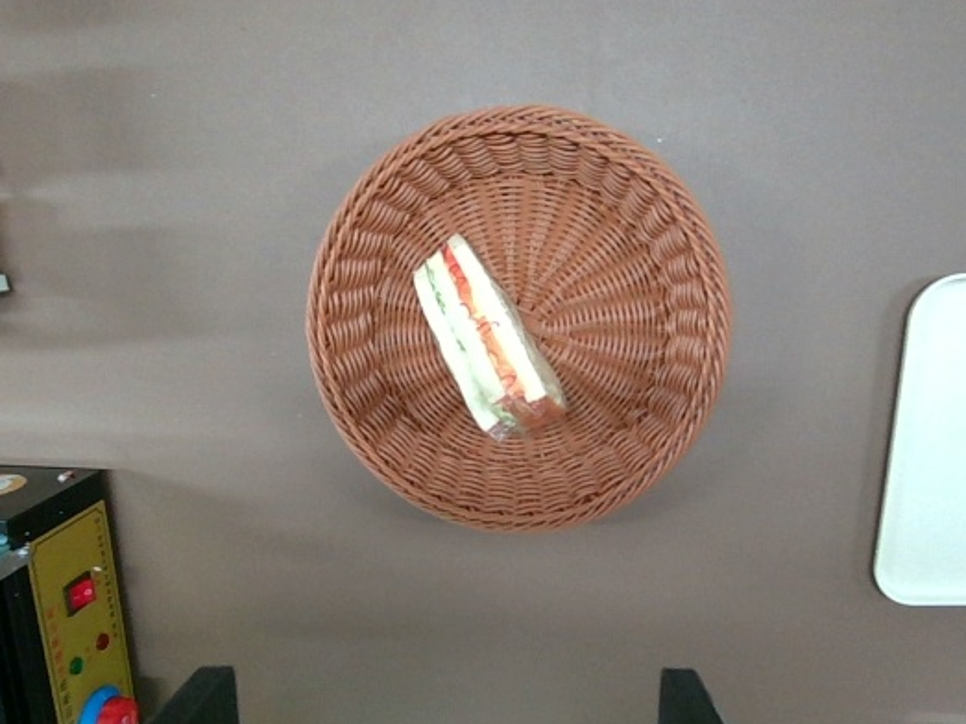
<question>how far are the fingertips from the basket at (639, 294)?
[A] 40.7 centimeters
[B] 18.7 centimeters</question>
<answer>[A]</answer>
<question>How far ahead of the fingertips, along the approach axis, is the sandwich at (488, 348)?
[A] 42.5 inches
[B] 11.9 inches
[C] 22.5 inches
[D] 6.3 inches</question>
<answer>[B]</answer>
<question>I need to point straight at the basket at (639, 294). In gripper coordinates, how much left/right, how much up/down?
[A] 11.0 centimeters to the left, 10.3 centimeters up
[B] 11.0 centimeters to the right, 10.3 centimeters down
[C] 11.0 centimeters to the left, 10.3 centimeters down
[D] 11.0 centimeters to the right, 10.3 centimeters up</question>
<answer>[D]</answer>
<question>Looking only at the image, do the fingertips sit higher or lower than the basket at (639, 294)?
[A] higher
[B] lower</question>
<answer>[B]</answer>
